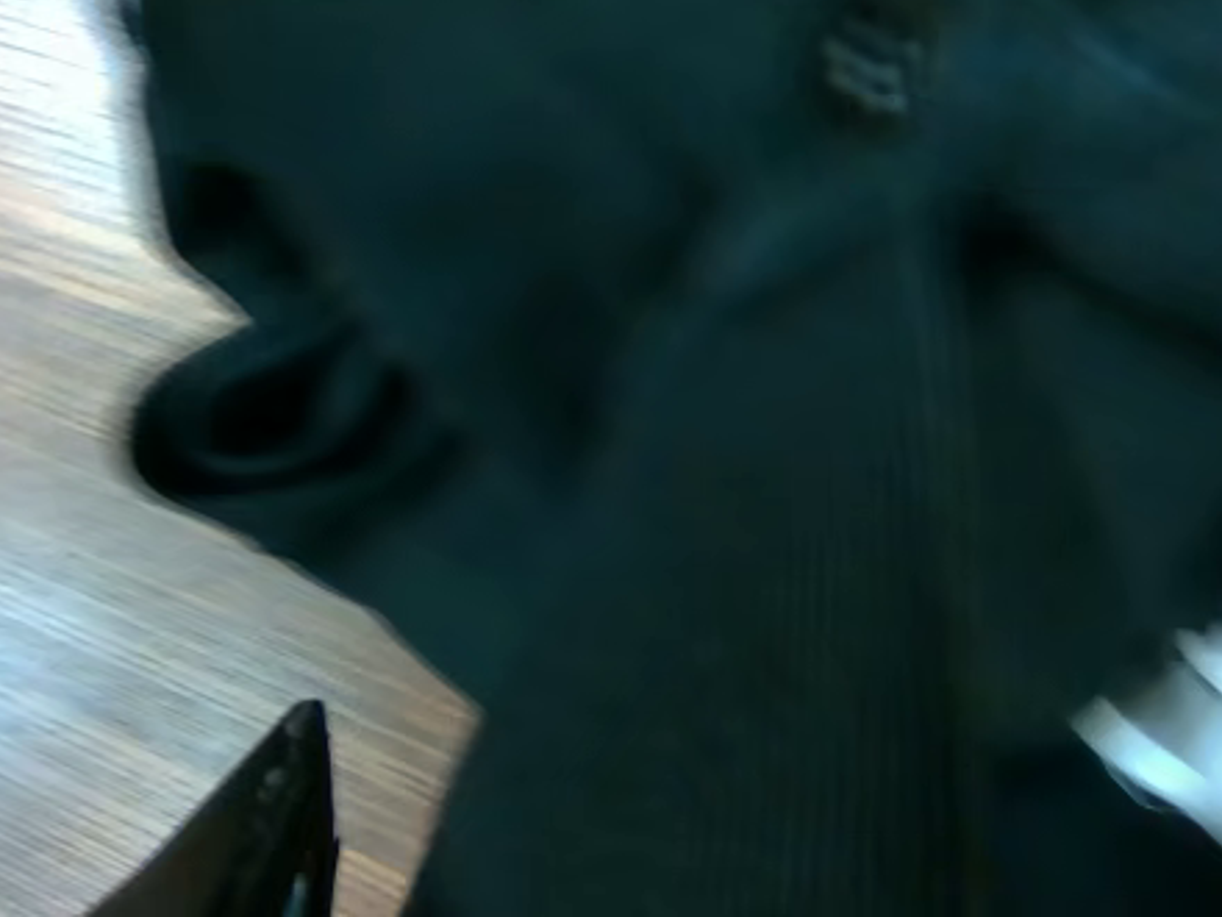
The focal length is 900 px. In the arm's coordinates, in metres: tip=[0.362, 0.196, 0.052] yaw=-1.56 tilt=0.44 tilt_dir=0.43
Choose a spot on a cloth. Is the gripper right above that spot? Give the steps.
Cloth: pixel (792, 384)
Going straight down, the gripper lands at: (550, 611)
Error right in the image ≈ 0.033 m
Error up in the image ≈ 0.039 m
Image right, in the arm's axes = (cos(yaw), sin(yaw)) = (cos(-1.56), sin(-1.56)) = (0.011, -1.000)
Image up, in the arm's axes = (-sin(yaw), cos(yaw)) = (1.000, 0.011)
Move = error right · image right + error up · image up = 0.033 · (0.011, -1.000) + 0.039 · (1.000, 0.011) = (0.039, -0.033) m
Target = tip + move = (0.362, 0.196) + (0.039, -0.033) = (0.401, 0.163) m
Distance to move = √(0.039² + (-0.033)²) = 0.051 m
Lined up (within 0.02 m)? 0.051 ≥ 0.02, so no
